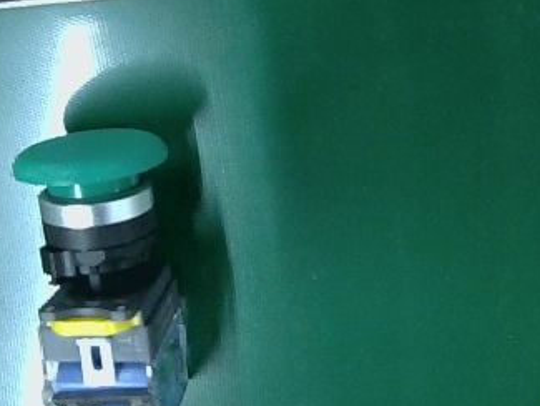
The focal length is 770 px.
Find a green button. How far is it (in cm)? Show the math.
Pixel: (97, 163)
Edge pixels: (13, 170), (166, 158)
Apparent size = √((166 − 13)² + (170 − 158)²) = 153 px
Physical size ≈ 3.7 cm
Distance = focal length × physical size / apparent size = 770 × 3.7 / 153 = 18.6 cm
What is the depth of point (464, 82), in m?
0.192
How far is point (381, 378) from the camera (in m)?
0.212
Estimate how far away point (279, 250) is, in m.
0.208
